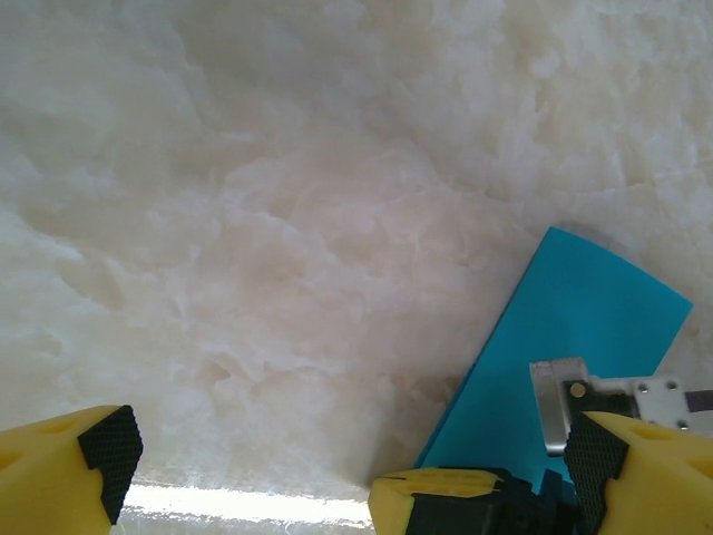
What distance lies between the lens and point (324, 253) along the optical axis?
21.9cm

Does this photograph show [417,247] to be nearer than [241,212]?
No

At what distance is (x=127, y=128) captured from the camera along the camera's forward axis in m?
0.18

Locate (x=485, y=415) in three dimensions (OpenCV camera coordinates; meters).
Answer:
(0.081, 0.086, 0.260)

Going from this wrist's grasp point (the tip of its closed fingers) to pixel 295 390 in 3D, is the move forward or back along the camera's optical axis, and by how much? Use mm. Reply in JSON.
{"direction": "forward", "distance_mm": 123}

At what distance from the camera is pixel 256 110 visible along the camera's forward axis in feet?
0.66

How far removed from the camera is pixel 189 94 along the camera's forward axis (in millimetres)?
190

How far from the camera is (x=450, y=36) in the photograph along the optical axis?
0.24 m

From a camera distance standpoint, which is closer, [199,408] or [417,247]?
[199,408]

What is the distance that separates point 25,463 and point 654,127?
389mm

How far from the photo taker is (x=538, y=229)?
274 millimetres

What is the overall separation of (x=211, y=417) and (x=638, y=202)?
0.32 meters

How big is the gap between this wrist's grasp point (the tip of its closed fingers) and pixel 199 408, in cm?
12.9

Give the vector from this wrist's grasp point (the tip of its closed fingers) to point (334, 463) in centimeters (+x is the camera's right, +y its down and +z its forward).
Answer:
(-0.8, 6.6, 13.4)

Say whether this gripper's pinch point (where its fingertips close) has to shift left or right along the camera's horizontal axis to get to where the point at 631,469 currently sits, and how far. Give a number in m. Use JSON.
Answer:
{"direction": "right", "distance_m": 0.048}

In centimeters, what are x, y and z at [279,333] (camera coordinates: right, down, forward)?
(-3.4, 3.0, 21.2)

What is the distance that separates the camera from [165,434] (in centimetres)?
19.4

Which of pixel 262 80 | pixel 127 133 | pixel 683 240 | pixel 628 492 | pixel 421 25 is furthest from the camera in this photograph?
pixel 683 240

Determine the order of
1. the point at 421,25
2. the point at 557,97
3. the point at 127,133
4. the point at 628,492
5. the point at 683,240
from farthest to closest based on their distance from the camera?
the point at 683,240
the point at 557,97
the point at 421,25
the point at 127,133
the point at 628,492

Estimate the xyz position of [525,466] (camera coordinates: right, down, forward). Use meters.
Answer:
(0.109, 0.121, 0.270)

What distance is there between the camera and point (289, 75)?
0.21 metres

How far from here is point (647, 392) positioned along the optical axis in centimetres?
16.9

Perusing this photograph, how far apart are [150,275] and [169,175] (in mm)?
44

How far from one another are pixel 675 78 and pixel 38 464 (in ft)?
1.37

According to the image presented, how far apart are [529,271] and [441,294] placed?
2.55 inches

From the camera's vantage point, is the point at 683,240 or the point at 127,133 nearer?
the point at 127,133
